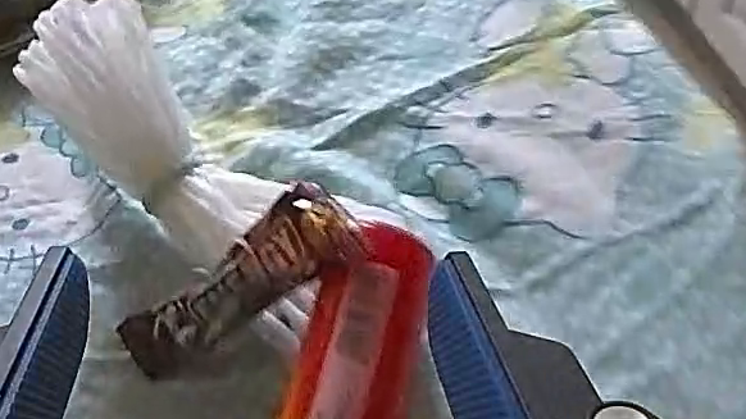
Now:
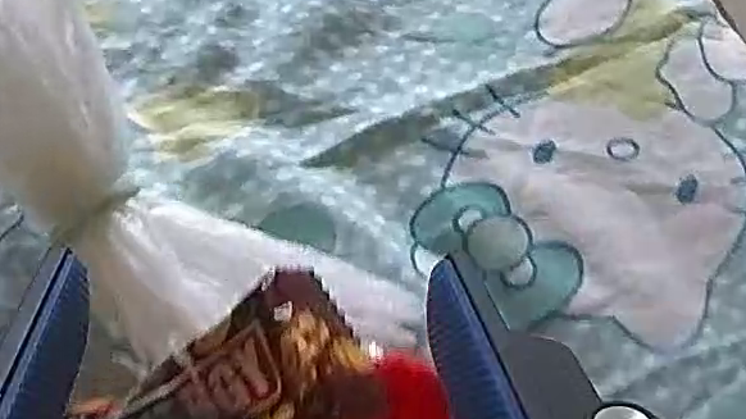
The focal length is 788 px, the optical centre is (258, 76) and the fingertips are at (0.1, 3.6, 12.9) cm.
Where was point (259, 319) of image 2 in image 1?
[287, 212]
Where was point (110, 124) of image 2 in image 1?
[179, 122]
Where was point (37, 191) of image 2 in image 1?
[135, 169]
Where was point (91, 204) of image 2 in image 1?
[170, 174]
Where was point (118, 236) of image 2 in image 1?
[190, 189]
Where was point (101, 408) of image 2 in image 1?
[188, 291]
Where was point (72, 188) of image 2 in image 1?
[157, 165]
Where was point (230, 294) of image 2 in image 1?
[267, 206]
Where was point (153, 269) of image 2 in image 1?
[216, 204]
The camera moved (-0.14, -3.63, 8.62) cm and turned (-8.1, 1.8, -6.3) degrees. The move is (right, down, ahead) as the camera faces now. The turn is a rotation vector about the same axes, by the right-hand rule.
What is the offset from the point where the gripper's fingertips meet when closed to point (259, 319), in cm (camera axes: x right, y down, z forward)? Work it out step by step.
In image 1: (287, 212)
Lens distortion: small
Without the rotation = (287, 212) rotated by (8.1, -1.8, 6.3) degrees = (253, 100)
Parallax in y = 100 - 319 = -219 px
Pixels from centre = 100 - 76 = 24 px
Depth = (focal length × move down - pixels from centre × move ahead) / parallax = (788 × (-3.63) - 24 × 8.62) / (-219) = (-2860.44 - 206.88) / (-219) = -3067.32 / (-219) = 14.0 cm
Right of the camera ≈ 0.0 cm
Down from the camera ≈ 4.5 cm
From the fingertips = (right, down, depth) - fingertips = (0.0, 4.5, 14.0) - (0.1, 3.6, 12.9) = (-0.1, 0.9, 1.1) cm
Would closing now pinch that exact spot? maybe
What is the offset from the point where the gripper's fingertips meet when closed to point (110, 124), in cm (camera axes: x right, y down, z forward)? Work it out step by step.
In image 1: (179, 122)
Lens distortion: small
Without the rotation = (179, 122) rotated by (8.1, -1.8, 6.3) degrees = (155, 0)
Parallax in y = 0 - 124 = -124 px
Pixels from centre = 0 - 76 = -76 px
Depth = (focal length × move down - pixels from centre × move ahead) / parallax = (788 × (-3.63) - (-76) × 8.62) / (-124) = (-2860.44 - (-655.12)) / (-124) = -2205.32 / (-124) = 17.8 cm
Right of the camera = (x - centre x) × depth / focal length = (110 - 258) × 17.8 / 788 = -3.3 cm
Down from the camera = (y - centre y) × depth / focal length = (124 - 76) × 17.8 / 788 = 1.1 cm
From the fingertips = (right, down, depth) - fingertips = (-3.3, 1.1, 17.8) - (0.1, 3.6, 12.9) = (-3.4, -2.5, 4.9) cm
Would closing now pinch that exact spot? no
